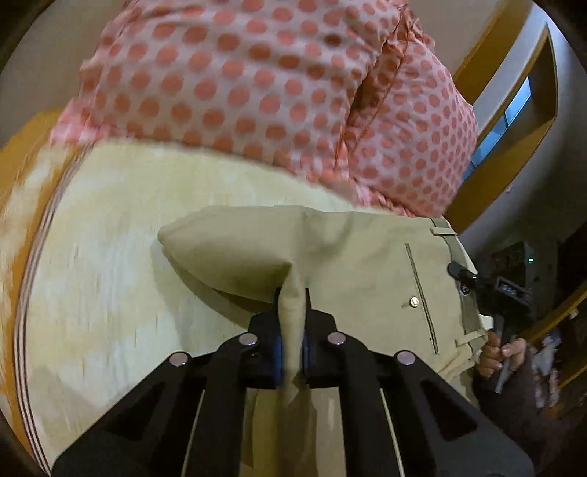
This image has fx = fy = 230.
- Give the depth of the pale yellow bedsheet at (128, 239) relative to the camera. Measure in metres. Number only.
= 0.157
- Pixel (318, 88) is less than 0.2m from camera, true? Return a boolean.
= false
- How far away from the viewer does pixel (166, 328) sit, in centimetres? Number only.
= 13.2
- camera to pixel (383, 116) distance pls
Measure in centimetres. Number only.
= 38.8
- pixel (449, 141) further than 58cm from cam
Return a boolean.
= false
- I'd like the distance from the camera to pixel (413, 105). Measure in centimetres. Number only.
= 35.0
